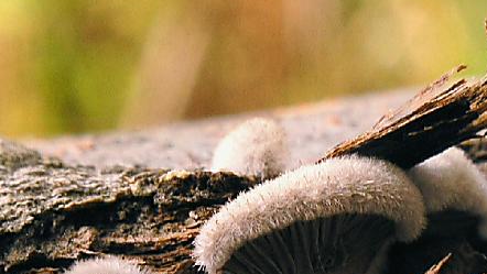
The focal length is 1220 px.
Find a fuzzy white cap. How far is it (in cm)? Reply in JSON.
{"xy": [313, 205], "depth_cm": 9.8}
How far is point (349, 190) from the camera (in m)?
0.099
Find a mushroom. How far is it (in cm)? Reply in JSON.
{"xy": [309, 238], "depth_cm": 10.3}
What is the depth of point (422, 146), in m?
0.108
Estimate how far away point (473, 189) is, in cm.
11.3
